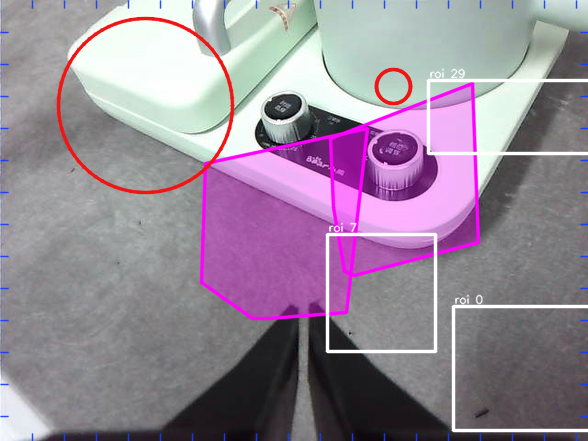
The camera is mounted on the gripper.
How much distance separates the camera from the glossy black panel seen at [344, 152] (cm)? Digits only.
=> 28.1
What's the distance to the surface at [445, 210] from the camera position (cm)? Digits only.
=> 24.4
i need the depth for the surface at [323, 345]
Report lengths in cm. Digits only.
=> 9.4
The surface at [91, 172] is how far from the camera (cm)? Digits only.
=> 39.9
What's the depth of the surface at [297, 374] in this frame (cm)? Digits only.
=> 11.2
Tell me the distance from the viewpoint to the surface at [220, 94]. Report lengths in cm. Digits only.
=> 30.5
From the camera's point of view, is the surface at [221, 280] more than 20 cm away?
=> yes
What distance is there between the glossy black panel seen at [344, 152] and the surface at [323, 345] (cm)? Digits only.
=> 20.3
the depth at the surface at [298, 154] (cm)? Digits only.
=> 28.8
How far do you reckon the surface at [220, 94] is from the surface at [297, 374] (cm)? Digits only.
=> 24.2
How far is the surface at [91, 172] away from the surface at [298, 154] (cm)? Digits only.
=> 22.8
